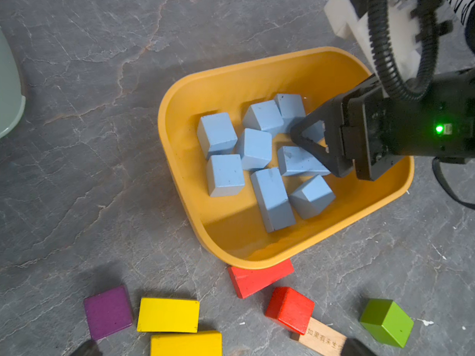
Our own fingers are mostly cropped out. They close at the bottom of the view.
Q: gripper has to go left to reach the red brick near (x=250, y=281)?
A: No.
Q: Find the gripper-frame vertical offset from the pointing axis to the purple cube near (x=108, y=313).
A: Shift 7 cm down.
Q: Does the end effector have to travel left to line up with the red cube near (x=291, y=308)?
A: No.
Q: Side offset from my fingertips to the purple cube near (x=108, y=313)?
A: For the purple cube near (x=108, y=313): 8 cm left.
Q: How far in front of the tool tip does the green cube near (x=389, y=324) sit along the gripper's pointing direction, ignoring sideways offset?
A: 11 cm more.
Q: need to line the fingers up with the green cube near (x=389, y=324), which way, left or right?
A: Should be right.
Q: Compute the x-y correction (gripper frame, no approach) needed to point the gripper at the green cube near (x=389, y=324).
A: It's 16 cm right and 13 cm down in the gripper's frame.
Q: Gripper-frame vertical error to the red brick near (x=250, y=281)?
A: For the arm to point straight at the red brick near (x=250, y=281), its up/down shift in the tool frame is 8 cm down.
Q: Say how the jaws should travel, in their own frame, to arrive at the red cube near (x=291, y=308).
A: The TCP reaches the red cube near (x=291, y=308) after a tool-frame translation of 6 cm right, 10 cm down and 10 cm forward.
